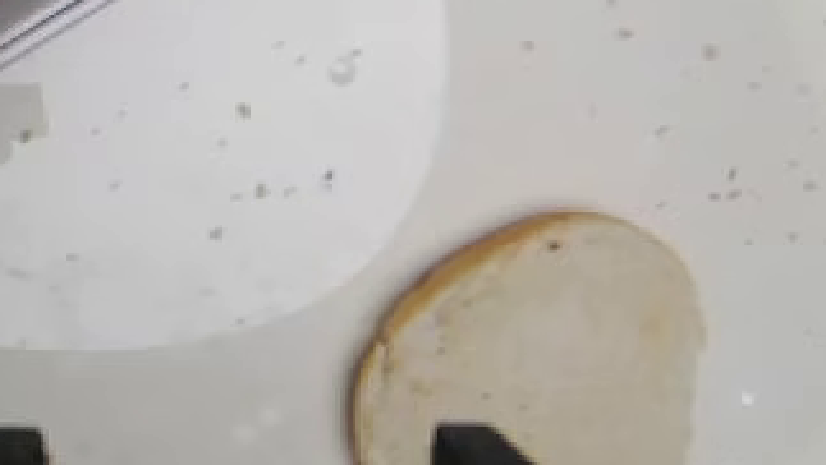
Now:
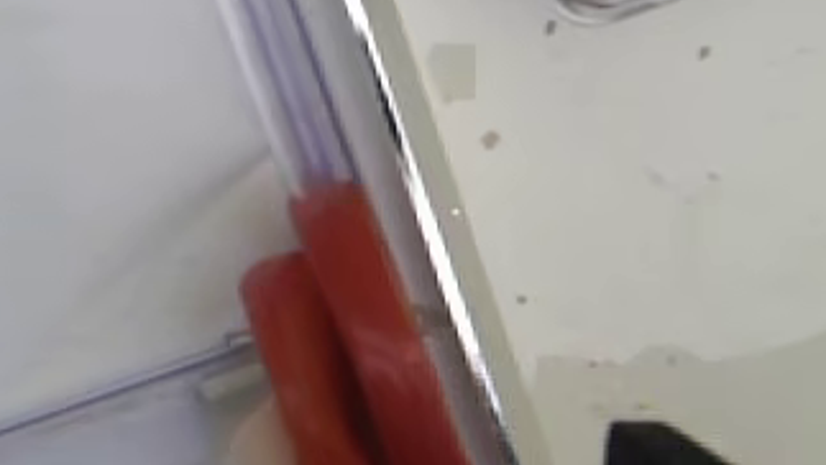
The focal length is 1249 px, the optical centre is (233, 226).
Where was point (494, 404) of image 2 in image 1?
out of view
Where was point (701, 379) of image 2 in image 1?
[118, 459]
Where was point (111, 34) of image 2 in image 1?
out of view
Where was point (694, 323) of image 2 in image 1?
[95, 406]
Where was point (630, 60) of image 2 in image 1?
out of view
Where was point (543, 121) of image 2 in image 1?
out of view
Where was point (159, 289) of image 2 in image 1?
out of view
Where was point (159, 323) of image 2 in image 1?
out of view
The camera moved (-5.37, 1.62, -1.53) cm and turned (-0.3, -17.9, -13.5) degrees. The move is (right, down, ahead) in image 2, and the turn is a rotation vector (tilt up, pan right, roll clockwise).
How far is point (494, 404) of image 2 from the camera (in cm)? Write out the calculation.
Same point in image 1: out of view, so can't triangulate
Depth by eye ≈ 26.2 cm
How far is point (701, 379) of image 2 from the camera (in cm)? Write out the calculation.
Same point in image 1: (118, 459)
Lens distortion: small
Without the rotation = (118, 459) rotated by (0.3, 17.9, 13.5) degrees = (457, 468)
Shift in x = 457 - 701 = -244 px
Pixels from centre = 457 - 233 = 224 px
Depth = (focal length * move right - pixels from centre * move ahead) / shift = (1249 * (-5.37) - 224 * (-1.53)) / (-244) = (-6707.13 - (-342.72)) / (-244) = -6364.41 / (-244) = 26.1 cm
